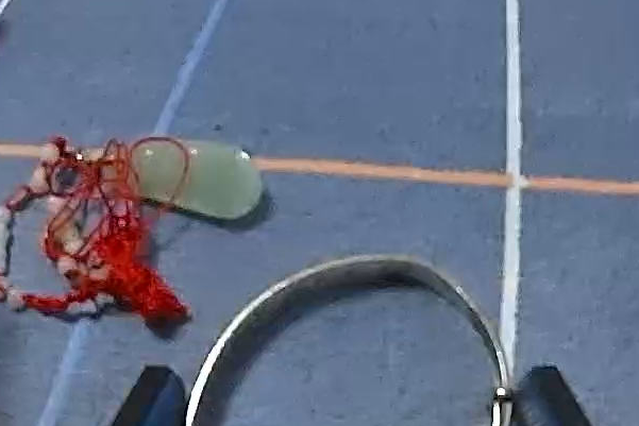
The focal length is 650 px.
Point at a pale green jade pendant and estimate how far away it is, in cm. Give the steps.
Position in the image: (203, 179)
Endpoints: (193, 215), (200, 140)
Size in the image = sqrt((200 - 193)**2 + (215 - 140)**2) = 75 px
True size ~ 1.8 cm
Depth = focal length * true size / size in the image = 650 * 1.8 / 75 = 15.6 cm
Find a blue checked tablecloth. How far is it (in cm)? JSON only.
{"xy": [469, 62], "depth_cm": 17.6}
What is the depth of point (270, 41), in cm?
18.6
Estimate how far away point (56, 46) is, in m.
0.20
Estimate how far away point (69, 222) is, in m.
0.15
